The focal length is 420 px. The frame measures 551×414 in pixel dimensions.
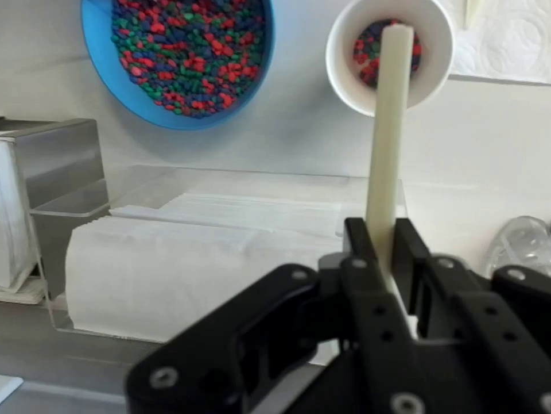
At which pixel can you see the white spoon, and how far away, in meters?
[387, 133], 0.147 meters

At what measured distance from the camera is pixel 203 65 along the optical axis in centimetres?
39.8

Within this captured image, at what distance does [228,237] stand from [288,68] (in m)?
0.20

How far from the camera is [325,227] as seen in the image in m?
0.38

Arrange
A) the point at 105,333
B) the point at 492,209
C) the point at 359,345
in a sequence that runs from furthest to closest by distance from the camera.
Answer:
the point at 492,209 > the point at 105,333 > the point at 359,345

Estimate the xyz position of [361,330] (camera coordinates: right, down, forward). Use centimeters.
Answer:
(1.9, 2.6, 8.9)

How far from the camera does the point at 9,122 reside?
1.653 feet

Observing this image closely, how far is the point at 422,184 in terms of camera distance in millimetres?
431

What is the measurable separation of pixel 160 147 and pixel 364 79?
23.6cm

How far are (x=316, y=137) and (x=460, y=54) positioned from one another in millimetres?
156

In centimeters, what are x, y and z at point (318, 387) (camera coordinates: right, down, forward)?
(0.9, 3.6, 8.4)

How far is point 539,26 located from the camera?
36.0cm

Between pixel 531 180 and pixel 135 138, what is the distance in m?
0.42

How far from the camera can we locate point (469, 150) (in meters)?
0.41

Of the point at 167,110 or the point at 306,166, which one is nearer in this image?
the point at 167,110

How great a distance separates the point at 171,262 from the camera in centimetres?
30.4

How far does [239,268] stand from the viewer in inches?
11.56

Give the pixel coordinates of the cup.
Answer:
(345, 85)

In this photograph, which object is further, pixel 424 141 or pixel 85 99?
pixel 85 99
